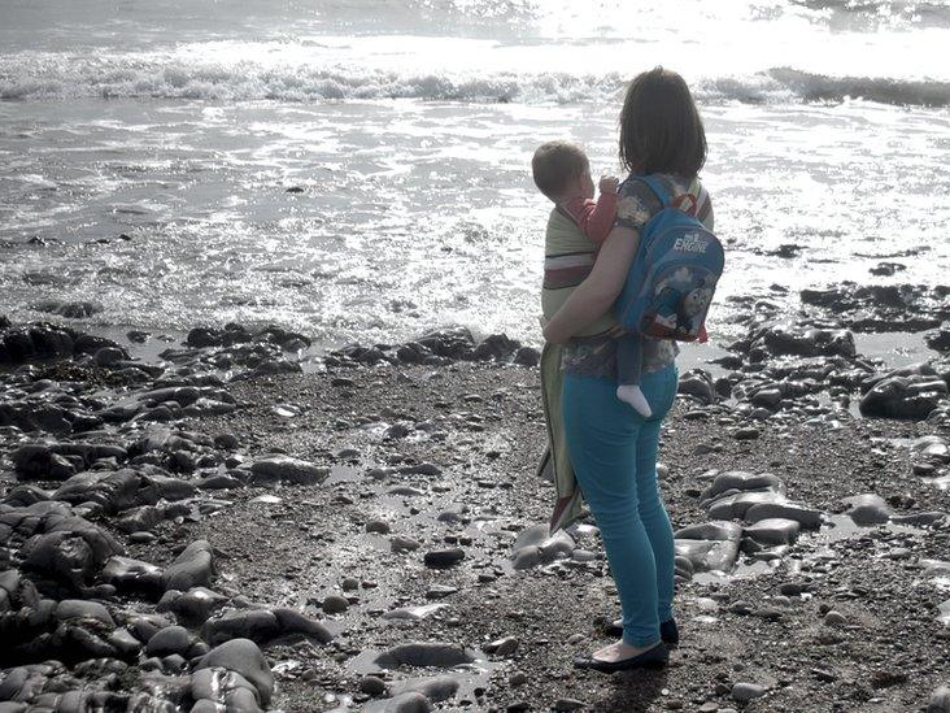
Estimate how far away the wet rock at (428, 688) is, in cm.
389.3
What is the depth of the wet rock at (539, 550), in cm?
499.2
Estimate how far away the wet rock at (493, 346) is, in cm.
769.3
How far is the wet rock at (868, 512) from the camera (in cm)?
539.1
